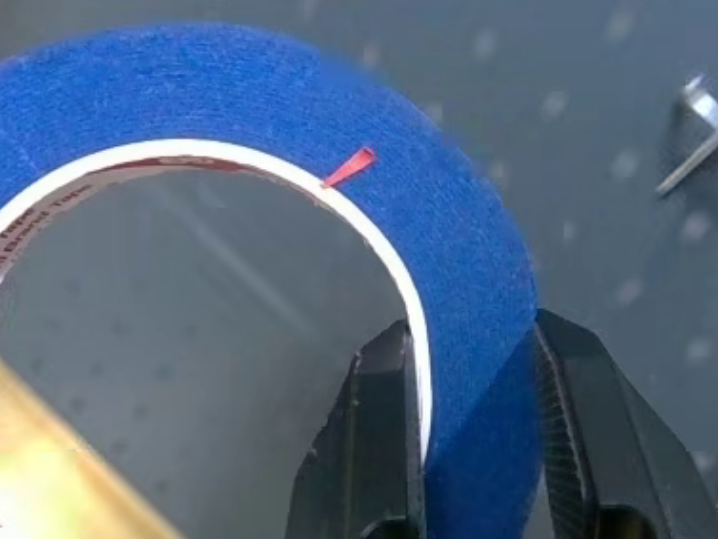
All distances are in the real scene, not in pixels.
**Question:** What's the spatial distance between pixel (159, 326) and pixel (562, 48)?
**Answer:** 19.2 cm

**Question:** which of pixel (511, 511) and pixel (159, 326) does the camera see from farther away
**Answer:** pixel (159, 326)

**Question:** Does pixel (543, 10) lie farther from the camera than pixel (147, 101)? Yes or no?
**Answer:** yes

